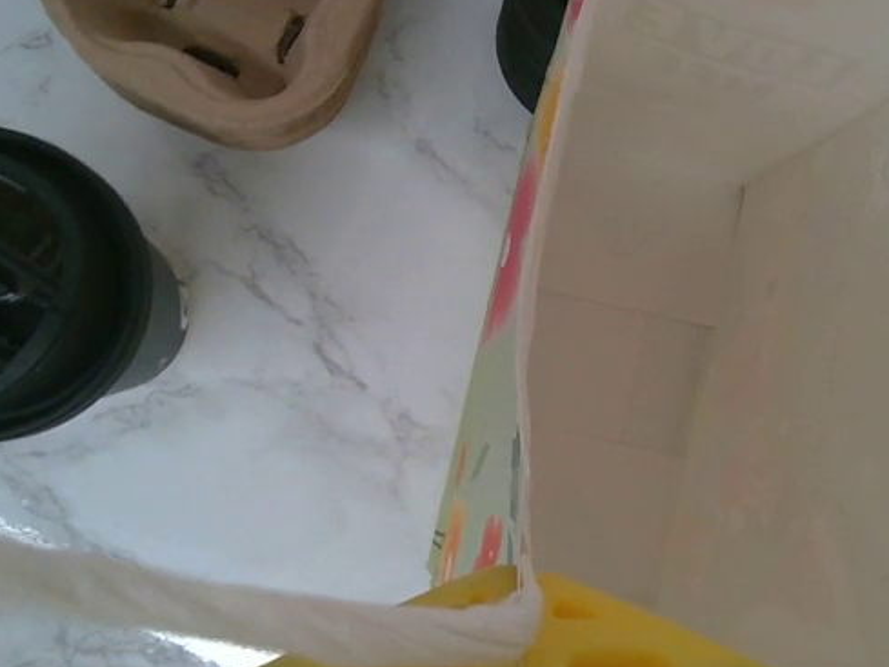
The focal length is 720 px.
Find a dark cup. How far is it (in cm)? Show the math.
Location: (57, 302)
Opposite edges: (60, 151), (60, 422)
Apparent size = 422 - 151 = 271 px
Actual size: about 7.6 cm
Distance from the camera = focal length * actual size / apparent size = 720 * 7.6 / 271 = 20.2 cm
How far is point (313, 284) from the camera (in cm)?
31.8
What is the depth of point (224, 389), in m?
0.308
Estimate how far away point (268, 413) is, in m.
0.311
